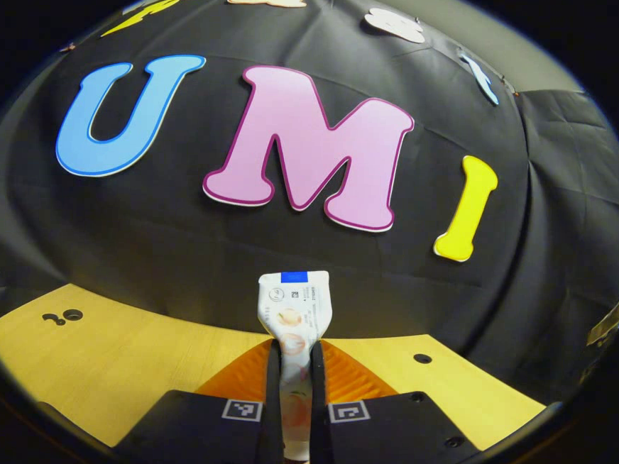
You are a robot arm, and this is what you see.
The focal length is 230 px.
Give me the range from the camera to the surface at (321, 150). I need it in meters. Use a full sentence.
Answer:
In this image, the depth of the surface at (321, 150) is roughly 0.371 m.
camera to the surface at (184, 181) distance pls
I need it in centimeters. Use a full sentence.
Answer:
From the lens, the surface at (184, 181) is about 33.5 cm away.
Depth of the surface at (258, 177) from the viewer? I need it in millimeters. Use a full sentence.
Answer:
The camera sees the surface at (258, 177) at a depth of 360 mm.
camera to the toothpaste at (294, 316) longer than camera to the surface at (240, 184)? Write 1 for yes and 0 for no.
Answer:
0
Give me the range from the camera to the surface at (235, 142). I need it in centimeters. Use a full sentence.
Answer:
The z-distance from the camera to the surface at (235, 142) is 33.4 cm.
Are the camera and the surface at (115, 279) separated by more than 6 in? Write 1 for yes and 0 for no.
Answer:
1
